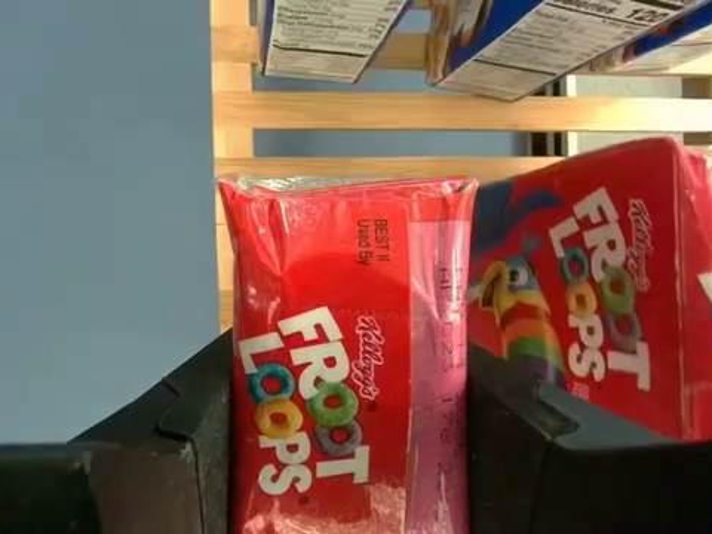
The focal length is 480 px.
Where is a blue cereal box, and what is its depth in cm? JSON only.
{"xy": [322, 34], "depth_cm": 15.3}
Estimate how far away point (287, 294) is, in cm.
7.9
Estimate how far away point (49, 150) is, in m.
0.348
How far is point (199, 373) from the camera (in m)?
0.078
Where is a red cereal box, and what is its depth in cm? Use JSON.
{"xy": [352, 245], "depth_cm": 7.9}
